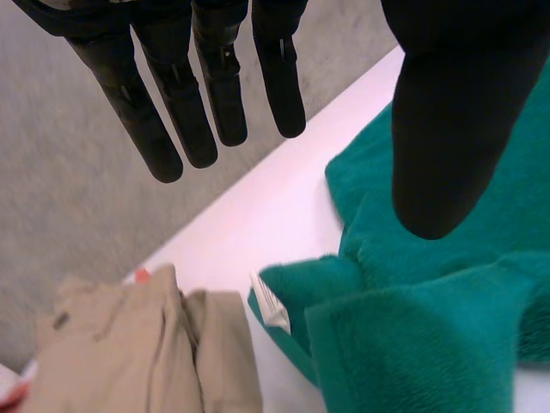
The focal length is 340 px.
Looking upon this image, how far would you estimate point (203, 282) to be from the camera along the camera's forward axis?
1.495ft

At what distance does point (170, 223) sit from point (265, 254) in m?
0.313

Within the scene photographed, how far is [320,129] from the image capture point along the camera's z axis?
26.62 inches

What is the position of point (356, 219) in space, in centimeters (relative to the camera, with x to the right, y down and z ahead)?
(8.6, 1.1, 36.3)

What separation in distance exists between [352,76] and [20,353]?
88.0cm

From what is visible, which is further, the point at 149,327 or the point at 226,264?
the point at 226,264

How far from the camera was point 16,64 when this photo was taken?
512mm

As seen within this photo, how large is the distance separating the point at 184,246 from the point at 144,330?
0.331 metres

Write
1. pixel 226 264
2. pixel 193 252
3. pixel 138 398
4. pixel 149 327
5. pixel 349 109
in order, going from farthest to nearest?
1. pixel 349 109
2. pixel 193 252
3. pixel 226 264
4. pixel 149 327
5. pixel 138 398

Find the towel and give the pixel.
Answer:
(429, 302)

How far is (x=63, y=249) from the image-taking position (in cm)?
58.7

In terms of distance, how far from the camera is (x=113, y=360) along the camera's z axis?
265mm

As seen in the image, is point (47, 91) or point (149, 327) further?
point (47, 91)

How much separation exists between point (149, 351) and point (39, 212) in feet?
1.448

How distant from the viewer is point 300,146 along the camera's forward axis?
26.13 inches

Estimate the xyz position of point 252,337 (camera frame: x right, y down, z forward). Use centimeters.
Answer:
(-2.2, 12.2, 32.0)

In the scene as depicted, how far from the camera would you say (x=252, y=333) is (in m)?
0.325

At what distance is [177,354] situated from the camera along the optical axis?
0.845 feet
